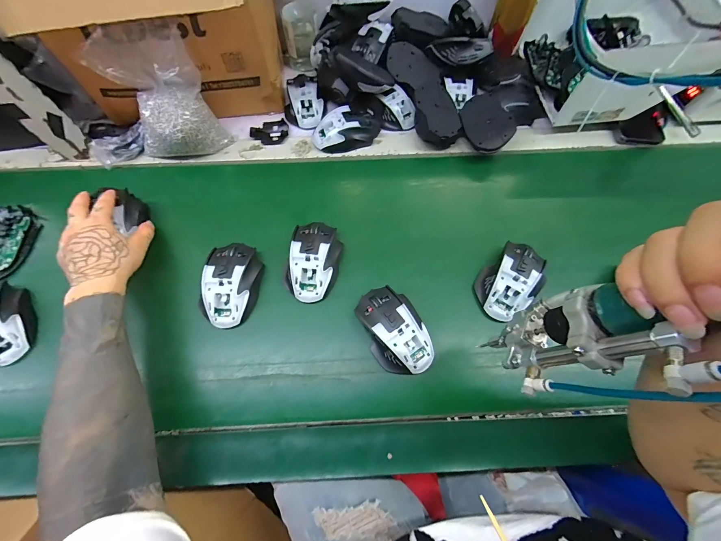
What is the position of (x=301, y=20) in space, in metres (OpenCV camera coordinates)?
(-0.109, -0.460, 0.565)

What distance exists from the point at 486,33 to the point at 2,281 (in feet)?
2.803

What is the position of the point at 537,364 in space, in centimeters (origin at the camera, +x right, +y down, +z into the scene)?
(13.3, 7.0, 22.9)

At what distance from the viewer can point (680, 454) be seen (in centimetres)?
25.1

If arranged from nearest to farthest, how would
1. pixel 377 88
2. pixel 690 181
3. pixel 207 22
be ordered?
pixel 207 22 < pixel 377 88 < pixel 690 181

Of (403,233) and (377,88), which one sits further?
(403,233)

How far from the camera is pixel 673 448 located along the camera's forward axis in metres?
0.253

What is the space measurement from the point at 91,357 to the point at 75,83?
0.450 meters

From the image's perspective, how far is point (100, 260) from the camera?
35.4cm

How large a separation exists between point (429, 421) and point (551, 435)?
13.5 centimetres

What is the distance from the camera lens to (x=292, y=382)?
38.3cm

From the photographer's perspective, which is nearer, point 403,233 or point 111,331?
point 111,331

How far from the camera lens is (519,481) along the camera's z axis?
1.462ft

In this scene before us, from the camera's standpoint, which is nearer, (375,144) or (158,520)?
(158,520)

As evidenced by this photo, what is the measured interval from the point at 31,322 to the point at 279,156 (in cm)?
41.3

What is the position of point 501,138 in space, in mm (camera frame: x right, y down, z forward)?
(218, -205, 475)

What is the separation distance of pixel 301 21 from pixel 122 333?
0.595 m

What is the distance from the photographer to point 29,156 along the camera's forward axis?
51.3 cm

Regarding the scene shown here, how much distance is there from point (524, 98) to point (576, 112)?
3.35 inches

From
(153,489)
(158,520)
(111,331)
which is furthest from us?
(111,331)

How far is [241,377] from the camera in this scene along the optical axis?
1.252 ft

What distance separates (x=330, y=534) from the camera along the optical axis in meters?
0.375

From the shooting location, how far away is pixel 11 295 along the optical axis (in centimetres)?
40.2
